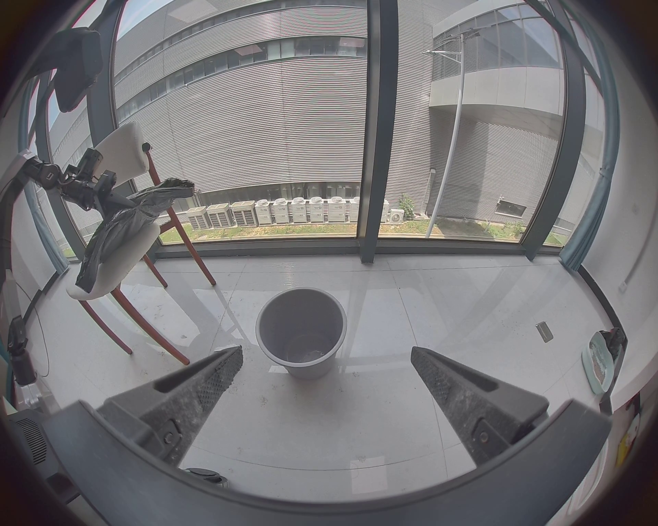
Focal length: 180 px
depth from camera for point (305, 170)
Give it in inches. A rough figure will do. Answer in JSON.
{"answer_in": 31}
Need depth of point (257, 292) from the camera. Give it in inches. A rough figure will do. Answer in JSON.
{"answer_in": 31}
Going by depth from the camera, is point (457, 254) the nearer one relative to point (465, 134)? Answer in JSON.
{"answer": false}
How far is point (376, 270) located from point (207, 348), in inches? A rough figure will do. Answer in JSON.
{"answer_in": 32}
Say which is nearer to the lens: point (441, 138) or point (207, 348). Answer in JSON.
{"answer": "point (207, 348)"}
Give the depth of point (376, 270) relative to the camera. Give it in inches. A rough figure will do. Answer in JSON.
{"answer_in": 35}
